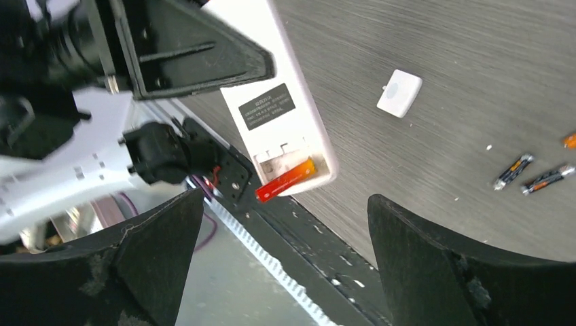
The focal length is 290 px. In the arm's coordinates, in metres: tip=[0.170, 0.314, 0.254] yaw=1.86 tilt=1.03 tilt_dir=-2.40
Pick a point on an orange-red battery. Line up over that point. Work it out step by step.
Orange-red battery: at (305, 170)
Going straight down, the gripper lands at: (408, 179)
Error right in the picture ≈ -0.011 m
Error up in the picture ≈ 0.014 m
Picture right, in the arm's axes = (cos(yaw), sin(yaw)) = (cos(1.86), sin(1.86)) = (-0.285, 0.958)
Picture up, in the arm's axes = (-sin(yaw), cos(yaw)) = (-0.958, -0.285)
Move = error right × picture right + error up × picture up = -0.011 × (-0.285, 0.958) + 0.014 × (-0.958, -0.285) = (-0.010, -0.015) m
Goal = tip + move = (0.170, 0.314) + (-0.010, -0.015) = (0.160, 0.299) m
Length of the move = √((-0.010)² + (-0.015)²) = 0.018 m
Lined up before moving (within 0.02 m)? 0.018 < 0.02, so yes
